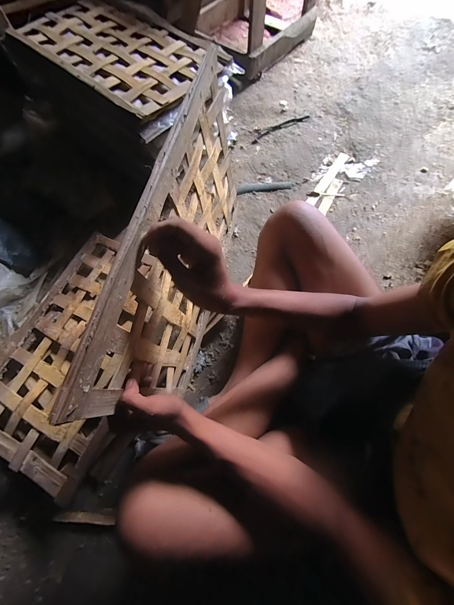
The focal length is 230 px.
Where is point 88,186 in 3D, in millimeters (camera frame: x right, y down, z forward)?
(-436, -363, 740)

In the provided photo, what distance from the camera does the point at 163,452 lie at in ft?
1.219

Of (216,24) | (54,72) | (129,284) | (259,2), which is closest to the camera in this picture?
(129,284)

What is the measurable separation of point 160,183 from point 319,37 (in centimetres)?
141.5

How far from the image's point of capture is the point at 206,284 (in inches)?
10.88

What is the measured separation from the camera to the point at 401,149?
31.28 inches

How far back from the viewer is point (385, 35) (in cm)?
105.9

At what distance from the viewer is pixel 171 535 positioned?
0.943 ft

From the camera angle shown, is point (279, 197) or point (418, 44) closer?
point (279, 197)

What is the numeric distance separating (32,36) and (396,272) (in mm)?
1163

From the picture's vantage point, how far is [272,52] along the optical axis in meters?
0.996

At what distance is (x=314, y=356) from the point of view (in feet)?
1.526

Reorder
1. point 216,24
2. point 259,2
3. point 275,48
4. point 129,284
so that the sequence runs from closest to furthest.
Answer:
point 129,284 < point 259,2 < point 275,48 < point 216,24

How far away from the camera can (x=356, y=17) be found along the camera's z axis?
1133mm

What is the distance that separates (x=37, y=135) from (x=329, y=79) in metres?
1.176

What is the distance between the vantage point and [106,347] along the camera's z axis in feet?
0.792

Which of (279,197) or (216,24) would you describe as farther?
(216,24)

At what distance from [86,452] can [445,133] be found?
55.87 inches

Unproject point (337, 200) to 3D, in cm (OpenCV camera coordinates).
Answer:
(34.4, -31.7, 73.3)

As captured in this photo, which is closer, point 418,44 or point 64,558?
point 64,558

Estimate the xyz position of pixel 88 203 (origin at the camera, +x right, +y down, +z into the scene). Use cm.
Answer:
(-44.6, -31.6, 75.7)

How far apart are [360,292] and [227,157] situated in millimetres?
387

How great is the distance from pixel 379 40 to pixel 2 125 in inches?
64.40
